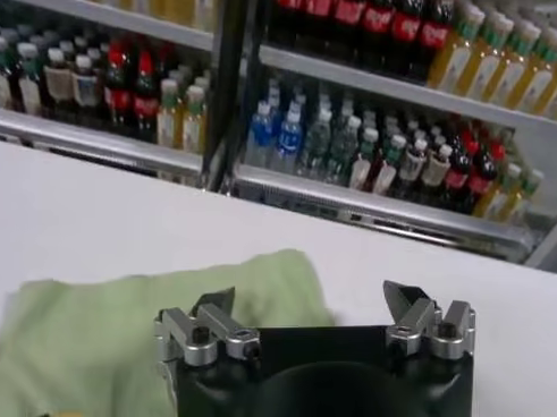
From this vantage point, how far off is the spot at pixel 190,283?
The spot at pixel 190,283 sits about 23.3 centimetres away.
Estimate depth: the point at 106,328.
It's roughly 20.1 centimetres from the lens.
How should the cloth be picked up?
Pinch a raised fold gently.
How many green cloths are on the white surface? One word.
One
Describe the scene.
A gripper is held over a white surface with a crumpled green cloth on it. Behind the surface, metal-edged shelves hold rows of bottled drinks in various colours. Some bottles are dark with red labels, while others are clear, blue or yellow.
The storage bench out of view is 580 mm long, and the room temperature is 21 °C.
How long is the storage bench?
580 mm
